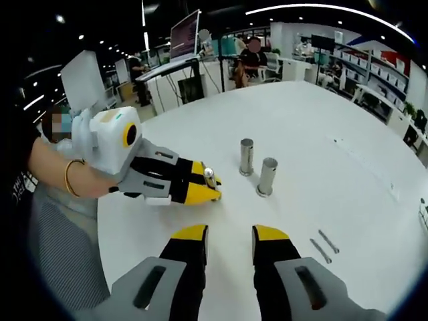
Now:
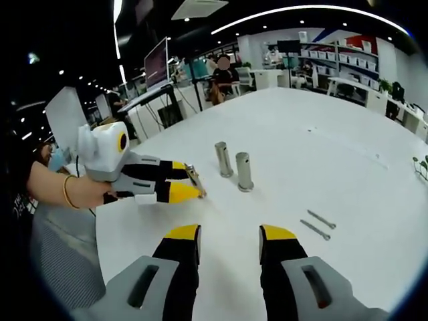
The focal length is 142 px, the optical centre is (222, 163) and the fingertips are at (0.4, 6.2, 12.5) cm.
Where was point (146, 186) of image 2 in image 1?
[159, 187]
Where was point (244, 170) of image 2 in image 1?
[269, 176]
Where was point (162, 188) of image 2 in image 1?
[177, 187]
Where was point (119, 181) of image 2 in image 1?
[126, 180]
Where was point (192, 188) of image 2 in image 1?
[211, 190]
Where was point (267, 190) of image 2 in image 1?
[284, 199]
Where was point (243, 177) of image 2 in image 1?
[265, 183]
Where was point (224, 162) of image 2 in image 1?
[246, 159]
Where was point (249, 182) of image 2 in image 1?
[269, 188]
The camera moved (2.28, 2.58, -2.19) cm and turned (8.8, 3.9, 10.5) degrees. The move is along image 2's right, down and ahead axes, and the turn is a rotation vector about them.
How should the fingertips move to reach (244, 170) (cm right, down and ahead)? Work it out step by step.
In image 1: (269, 176)
Lens distortion: small
Corrected for the turn = (269, 176) rotated by (-8.8, -3.9, -10.5) degrees = (263, 190)
Shift in y = 190 - 170 = 20 px
Pixels from centre = 190 - 163 = 27 px
Depth = (focal length * move down - pixels from centre * move ahead) / shift = (142 * 2.58 - 27 * (-2.19)) / 20 = (366.36 - (-59.13)) / 20 = 425.49 / 20 = 21.3 cm
Right of the camera = (x - centre x) * depth / focal length = (244 - 222) * 21.3 / 142 = 3.3 cm
Down from the camera = (y - centre y) * depth / focal length = (170 - 163) * 21.3 / 142 = 1.1 cm
From the fingertips = (right, down, depth) - fingertips = (3.3, 1.1, 21.3) - (0.4, 6.2, 12.5) = (2.9, -5.1, 8.8) cm
Between the fingers? no
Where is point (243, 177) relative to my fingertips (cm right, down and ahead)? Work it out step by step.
In image 1: (265, 183)
Lens distortion: small
Corrected for the turn = (265, 183) rotated by (-8.8, -3.9, -10.5) degrees = (261, 198)
Shift in y = 198 - 177 = 21 px
Pixels from centre = 198 - 163 = 35 px
Depth = (focal length * move down - pixels from centre * move ahead) / shift = (142 * 2.58 - 35 * (-2.19)) / 21 = (366.36 - (-76.65)) / 21 = 443.01 / 21 = 21.1 cm
Right of the camera = (x - centre x) * depth / focal length = (243 - 222) * 21.1 / 142 = 3.1 cm
Down from the camera = (y - centre y) * depth / focal length = (177 - 163) * 21.1 / 142 = 2.1 cm
From the fingertips = (right, down, depth) - fingertips = (3.1, 2.1, 21.1) - (0.4, 6.2, 12.5) = (2.7, -4.1, 8.6) cm
Between the fingers? no
